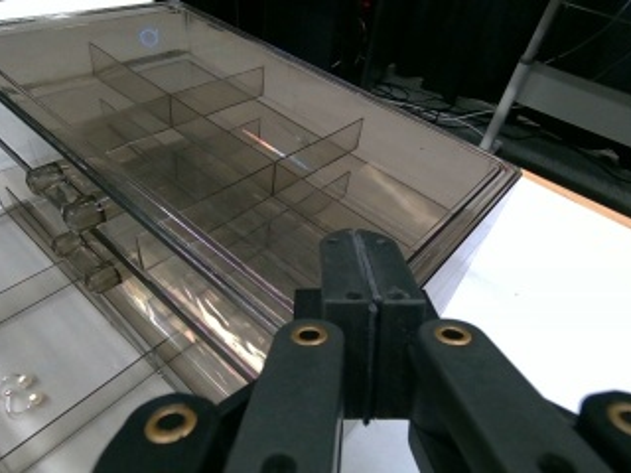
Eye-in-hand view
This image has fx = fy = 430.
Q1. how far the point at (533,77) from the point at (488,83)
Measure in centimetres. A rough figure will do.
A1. Roughly 40 cm in a straight line.

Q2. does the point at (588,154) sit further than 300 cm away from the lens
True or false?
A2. false

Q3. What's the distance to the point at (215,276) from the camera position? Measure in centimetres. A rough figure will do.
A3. The point at (215,276) sits about 12 cm away.

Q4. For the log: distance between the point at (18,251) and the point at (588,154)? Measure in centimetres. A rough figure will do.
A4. Just about 216 cm.

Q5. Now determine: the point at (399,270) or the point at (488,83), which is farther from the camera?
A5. It's the point at (488,83).

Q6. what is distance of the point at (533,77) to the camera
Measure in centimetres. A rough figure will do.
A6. Approximately 151 cm.

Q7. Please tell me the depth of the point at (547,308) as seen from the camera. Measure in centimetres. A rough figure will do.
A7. I'd estimate 27 cm.

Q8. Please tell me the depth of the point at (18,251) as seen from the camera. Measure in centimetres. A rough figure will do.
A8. Close to 24 cm.

